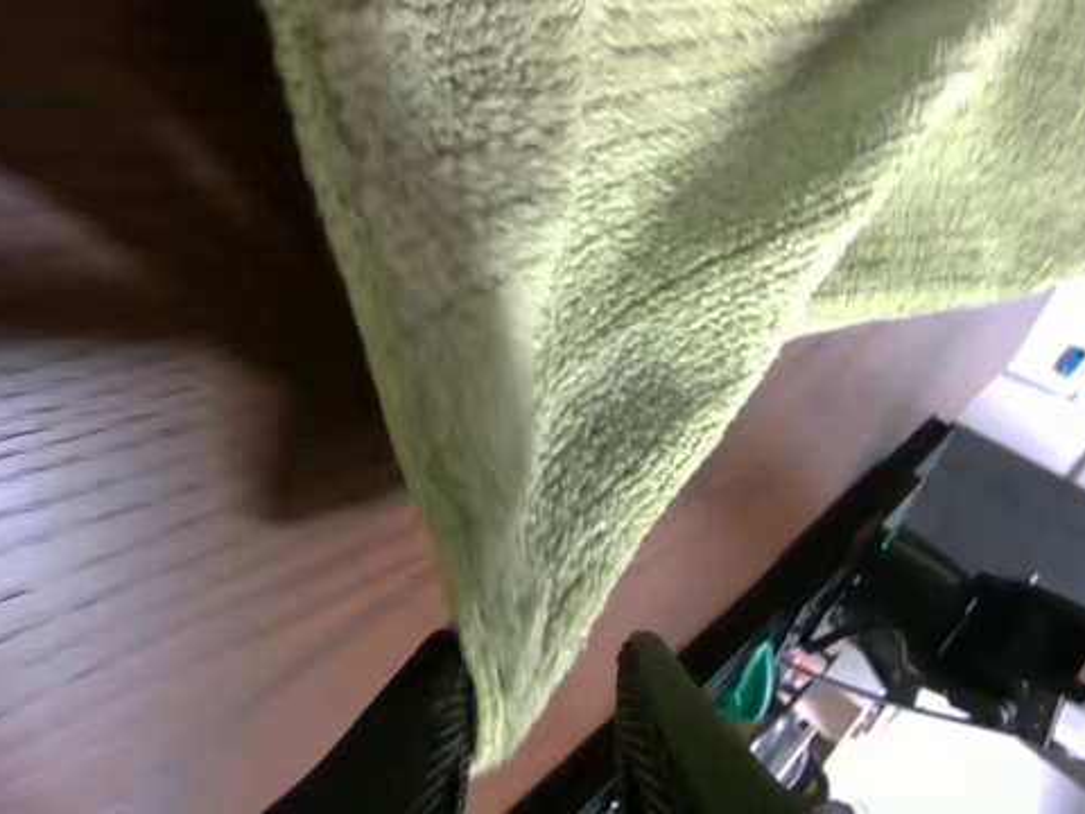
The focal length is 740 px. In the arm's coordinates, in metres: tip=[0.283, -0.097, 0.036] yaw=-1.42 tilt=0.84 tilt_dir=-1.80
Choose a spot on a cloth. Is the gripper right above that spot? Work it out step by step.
Cloth: at (645, 184)
Spot straight below the gripper: (513, 653)
Offset right in the image: about 0.067 m
Offset up in the image: about 0.031 m
Image right, in the arm's axes = (cos(yaw), sin(yaw)) = (cos(-1.42), sin(-1.42)) = (0.150, -0.989)
Image up, in the arm's axes = (-sin(yaw), cos(yaw)) = (0.989, 0.150)
Move = offset right * image right + offset up * image up = 0.067 * (0.150, -0.989) + 0.031 * (0.989, 0.150) = (0.041, -0.062) m
Goal = tip + move = (0.283, -0.097) + (0.041, -0.062) = (0.324, -0.159) m
Length of the move = sqrt(0.041^2 + (-0.062)^2) = 0.074 m
Lined up (within 0.02 m)? 0.074 >= 0.02, so no
